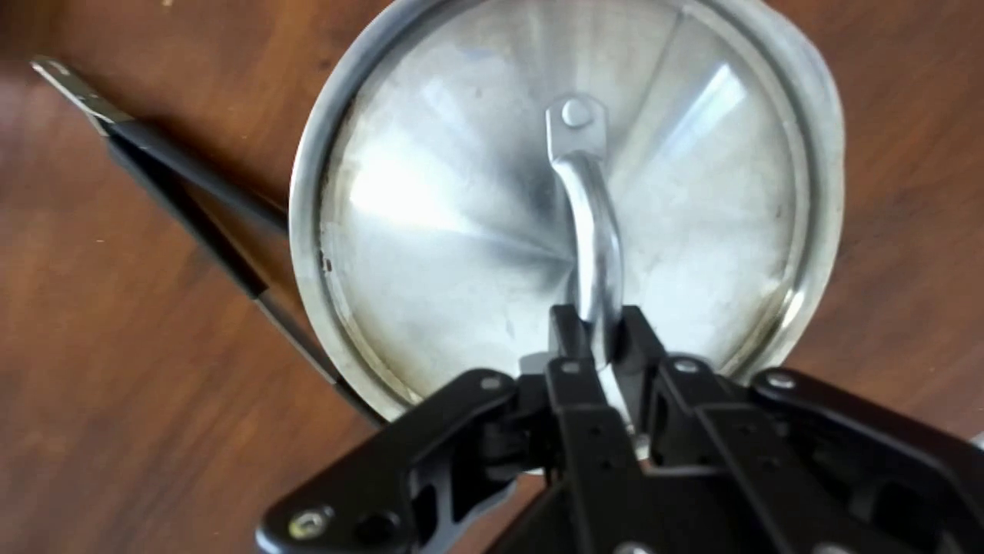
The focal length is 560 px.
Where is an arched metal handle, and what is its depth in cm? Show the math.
Pixel: (575, 114)
Edges: (572, 95), (603, 366)
Size in pixels = sqrt((603 - 572)^2 + (366 - 95)^2) = 273 px
True size ≈ 8.8 cm
Distance = focal length * true size / size in pixels = 560 * 8.8 / 273 = 18.1 cm
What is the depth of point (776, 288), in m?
0.20
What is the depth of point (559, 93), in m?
0.18
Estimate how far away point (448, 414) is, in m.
0.11
